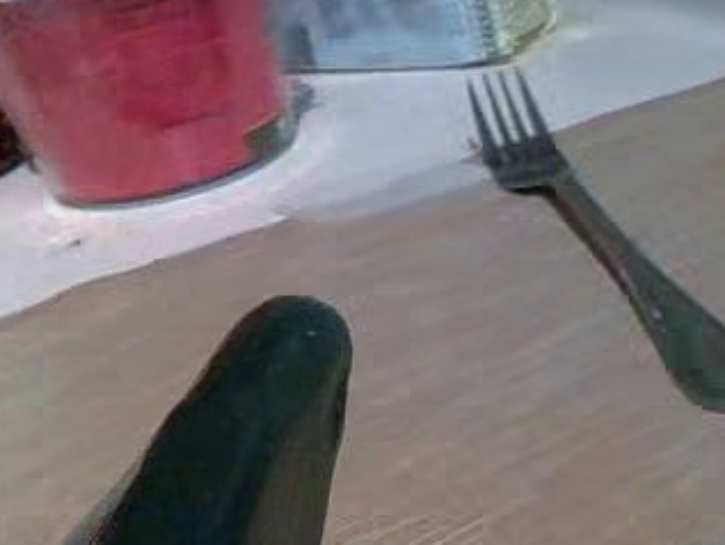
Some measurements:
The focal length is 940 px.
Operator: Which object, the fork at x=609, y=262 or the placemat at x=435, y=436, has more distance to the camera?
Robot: the fork
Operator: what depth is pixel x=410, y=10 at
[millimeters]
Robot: 441 millimeters
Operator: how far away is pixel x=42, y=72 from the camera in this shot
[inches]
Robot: 13.6 inches
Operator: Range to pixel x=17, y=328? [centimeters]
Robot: 28.8 centimeters
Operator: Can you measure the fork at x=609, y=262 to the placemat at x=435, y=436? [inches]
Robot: 3.2 inches
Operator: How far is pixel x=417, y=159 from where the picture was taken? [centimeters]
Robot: 35.6 centimeters
